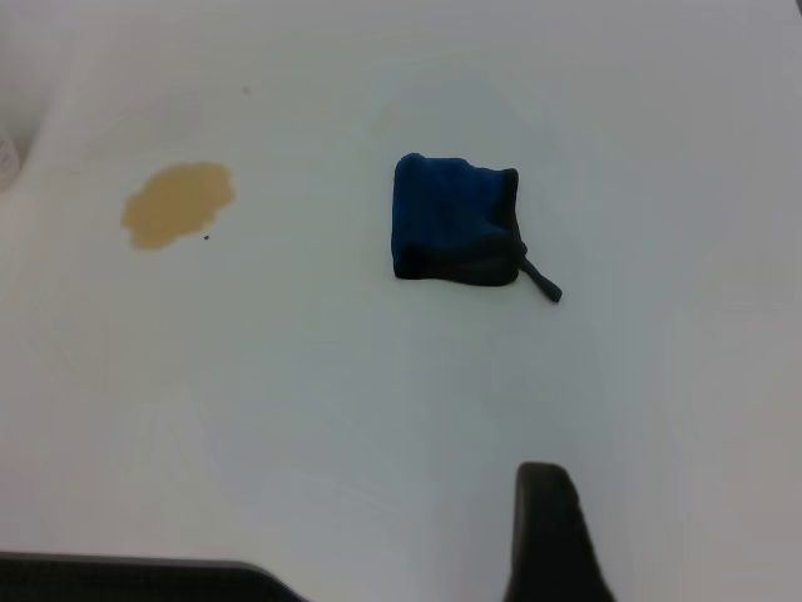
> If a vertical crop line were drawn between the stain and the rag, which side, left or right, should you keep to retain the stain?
left
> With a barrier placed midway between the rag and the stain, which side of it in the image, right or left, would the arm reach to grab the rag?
right
